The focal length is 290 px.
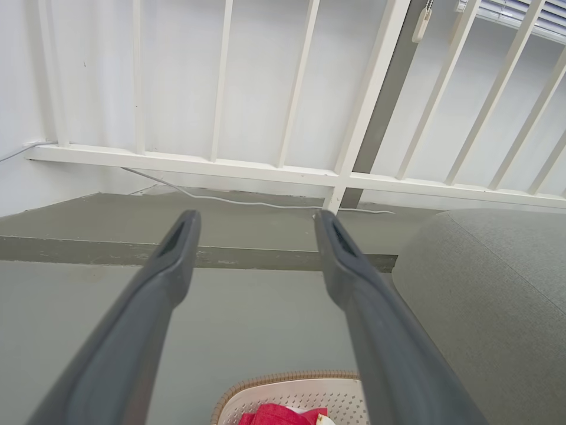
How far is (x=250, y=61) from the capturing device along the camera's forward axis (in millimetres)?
881

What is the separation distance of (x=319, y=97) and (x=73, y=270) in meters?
0.906

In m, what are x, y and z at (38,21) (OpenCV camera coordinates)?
(-0.520, -0.409, 0.524)

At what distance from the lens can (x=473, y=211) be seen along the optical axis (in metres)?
0.656

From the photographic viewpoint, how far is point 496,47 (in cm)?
94.3

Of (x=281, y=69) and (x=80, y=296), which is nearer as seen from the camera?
(x=80, y=296)

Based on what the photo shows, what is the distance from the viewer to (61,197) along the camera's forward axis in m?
0.760

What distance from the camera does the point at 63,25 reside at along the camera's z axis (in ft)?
1.864

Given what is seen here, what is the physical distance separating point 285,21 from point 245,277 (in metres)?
0.759

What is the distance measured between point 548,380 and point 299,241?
0.568 metres

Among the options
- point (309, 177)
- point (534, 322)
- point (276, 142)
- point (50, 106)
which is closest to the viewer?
point (534, 322)

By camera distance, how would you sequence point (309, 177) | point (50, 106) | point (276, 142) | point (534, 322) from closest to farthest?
point (534, 322) < point (50, 106) < point (309, 177) < point (276, 142)

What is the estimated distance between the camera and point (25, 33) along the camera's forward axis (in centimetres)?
52.0

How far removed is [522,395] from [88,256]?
2.922ft

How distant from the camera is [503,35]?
0.925 meters

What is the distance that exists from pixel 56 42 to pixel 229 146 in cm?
56.4

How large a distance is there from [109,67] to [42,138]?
256mm

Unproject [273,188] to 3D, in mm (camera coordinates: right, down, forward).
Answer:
(-38, -94, 1103)

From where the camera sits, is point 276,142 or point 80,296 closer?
point 80,296

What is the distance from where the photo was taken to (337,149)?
1114 millimetres

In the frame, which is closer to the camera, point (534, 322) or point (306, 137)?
point (534, 322)

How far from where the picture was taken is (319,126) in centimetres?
105.1

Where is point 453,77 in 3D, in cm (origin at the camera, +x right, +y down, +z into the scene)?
(55.0, -43.9, 97.8)
